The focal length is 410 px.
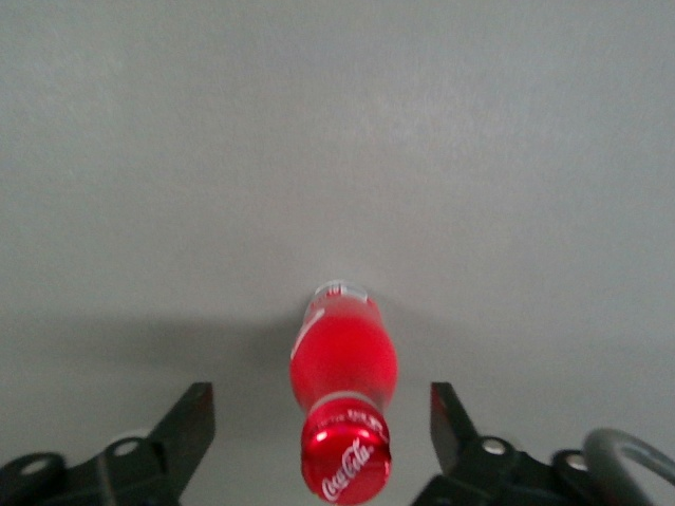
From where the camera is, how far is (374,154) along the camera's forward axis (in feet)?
0.936

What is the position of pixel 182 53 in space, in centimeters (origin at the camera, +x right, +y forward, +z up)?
(-10.6, 27.6, 13.6)

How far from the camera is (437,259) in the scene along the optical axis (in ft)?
0.961

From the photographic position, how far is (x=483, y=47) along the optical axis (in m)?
0.281

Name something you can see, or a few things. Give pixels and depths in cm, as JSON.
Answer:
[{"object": "red cap", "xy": [345, 462], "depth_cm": 11.5}, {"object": "bottle", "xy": [343, 362], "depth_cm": 16.1}]

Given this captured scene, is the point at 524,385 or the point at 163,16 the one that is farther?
the point at 524,385

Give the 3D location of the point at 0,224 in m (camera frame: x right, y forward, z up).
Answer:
(-0.234, 0.283, 0.020)

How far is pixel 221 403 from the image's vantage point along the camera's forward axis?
0.977 feet

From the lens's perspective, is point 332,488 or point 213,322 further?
point 213,322

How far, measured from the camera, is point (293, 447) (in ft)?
0.992

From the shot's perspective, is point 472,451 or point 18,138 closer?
point 472,451

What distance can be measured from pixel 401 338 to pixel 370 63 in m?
0.196

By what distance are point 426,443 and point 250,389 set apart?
0.138m

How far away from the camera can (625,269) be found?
297 mm

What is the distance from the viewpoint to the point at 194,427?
128 mm

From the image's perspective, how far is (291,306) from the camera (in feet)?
0.961

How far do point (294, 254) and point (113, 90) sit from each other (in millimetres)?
166

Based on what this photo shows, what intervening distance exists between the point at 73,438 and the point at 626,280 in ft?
1.396
